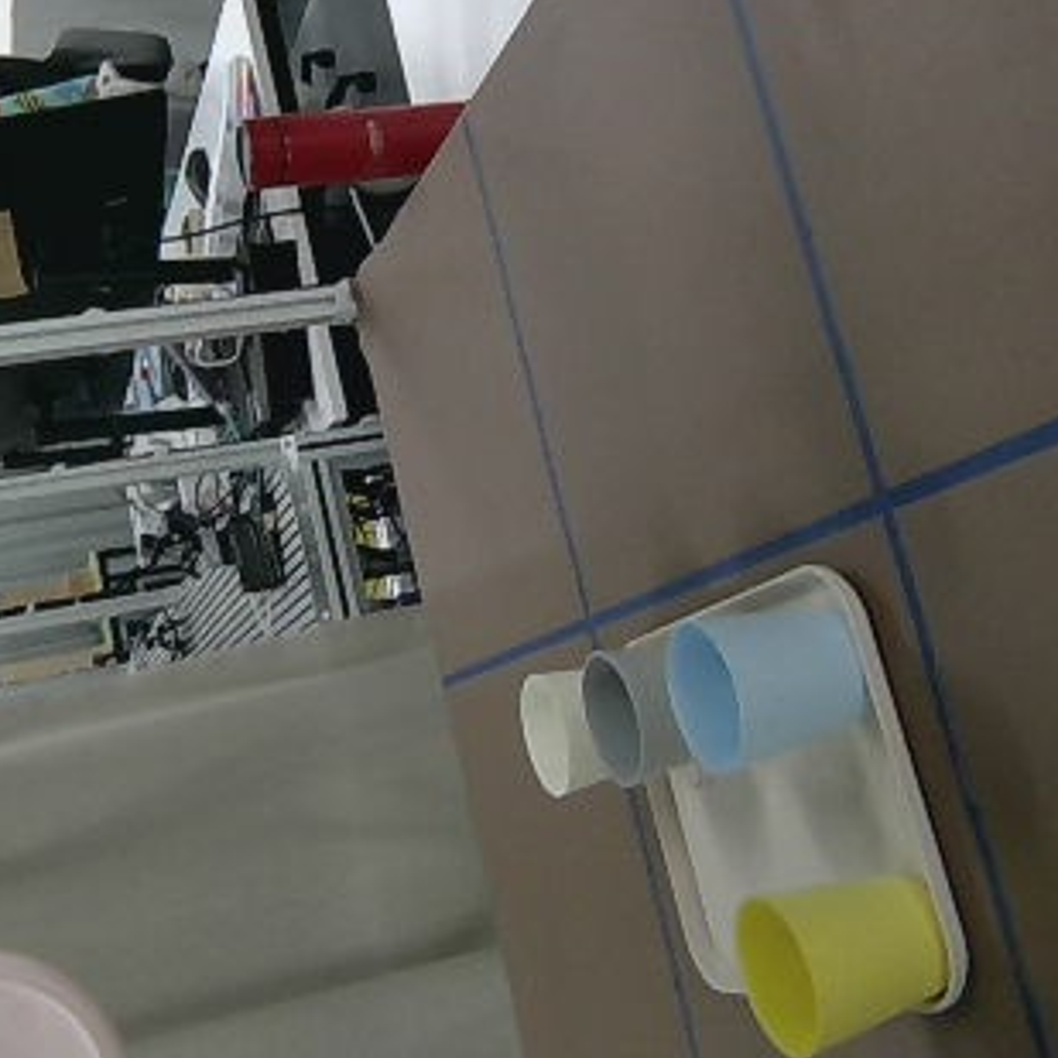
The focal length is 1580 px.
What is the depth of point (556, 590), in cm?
117.5
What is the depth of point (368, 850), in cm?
200.7
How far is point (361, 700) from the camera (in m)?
2.053
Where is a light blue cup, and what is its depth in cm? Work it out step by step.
Pixel: (761, 683)
Edge pixels: (671, 706), (861, 659)
Size in pixels = √((861 − 671)² + (706 − 659)²) = 196 px
Actual size ≈ 9.7 cm
Depth = focal length × actual size ÷ size in pixels = 1580 × 9.7 ÷ 196 = 78.2 cm
